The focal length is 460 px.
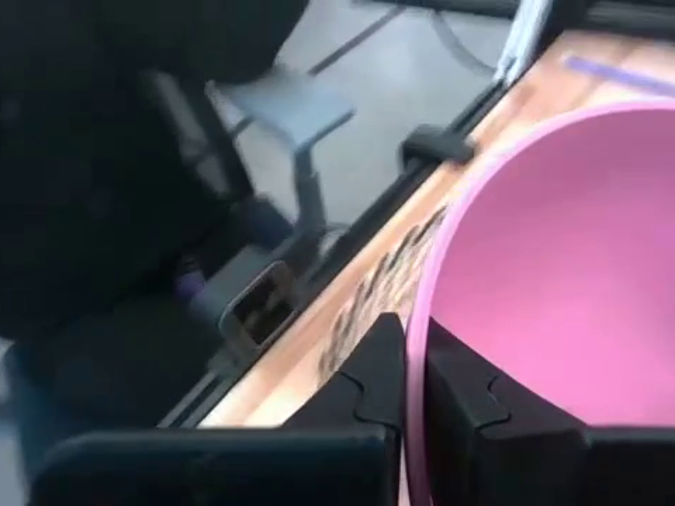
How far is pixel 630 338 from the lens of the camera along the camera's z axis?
0.13 metres

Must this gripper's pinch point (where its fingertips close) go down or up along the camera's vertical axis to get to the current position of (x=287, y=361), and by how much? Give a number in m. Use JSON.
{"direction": "down", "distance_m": 0.045}

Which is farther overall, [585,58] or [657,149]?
[585,58]

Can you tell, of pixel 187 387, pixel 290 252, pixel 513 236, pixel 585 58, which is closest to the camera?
pixel 513 236

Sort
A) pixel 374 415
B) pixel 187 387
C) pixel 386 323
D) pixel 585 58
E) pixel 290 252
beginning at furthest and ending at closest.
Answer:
pixel 585 58, pixel 187 387, pixel 290 252, pixel 386 323, pixel 374 415

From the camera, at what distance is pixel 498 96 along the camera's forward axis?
39.3 cm

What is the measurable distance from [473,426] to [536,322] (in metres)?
0.08

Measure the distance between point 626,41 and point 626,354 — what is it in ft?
1.29

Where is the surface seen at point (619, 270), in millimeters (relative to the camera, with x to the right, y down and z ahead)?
(85, 5, 132)

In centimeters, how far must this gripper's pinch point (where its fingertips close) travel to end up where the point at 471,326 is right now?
2.5

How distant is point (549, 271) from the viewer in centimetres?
13.1

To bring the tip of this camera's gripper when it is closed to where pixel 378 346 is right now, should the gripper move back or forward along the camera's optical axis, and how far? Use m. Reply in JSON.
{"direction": "back", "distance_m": 0.024}

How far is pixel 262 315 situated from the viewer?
254 millimetres

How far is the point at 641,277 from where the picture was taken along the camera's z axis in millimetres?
131

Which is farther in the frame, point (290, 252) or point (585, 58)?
point (585, 58)

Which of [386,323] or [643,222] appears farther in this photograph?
[643,222]

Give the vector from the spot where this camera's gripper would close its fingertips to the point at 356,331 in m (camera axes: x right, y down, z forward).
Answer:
(-0.005, 0.027, 0.163)

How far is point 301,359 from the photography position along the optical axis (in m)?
0.27

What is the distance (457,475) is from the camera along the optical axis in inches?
2.61

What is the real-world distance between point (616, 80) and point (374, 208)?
0.781 ft

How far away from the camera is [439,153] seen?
35.6 centimetres

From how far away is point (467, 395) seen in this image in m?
0.07

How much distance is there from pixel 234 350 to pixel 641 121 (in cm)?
23.7

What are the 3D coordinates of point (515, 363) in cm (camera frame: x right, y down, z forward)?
(5.2, 3.2, 12.9)

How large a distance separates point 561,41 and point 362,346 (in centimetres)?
46.3

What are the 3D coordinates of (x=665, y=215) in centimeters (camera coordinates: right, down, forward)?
(9.5, -1.1, 12.4)

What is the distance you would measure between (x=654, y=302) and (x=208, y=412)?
22.8cm
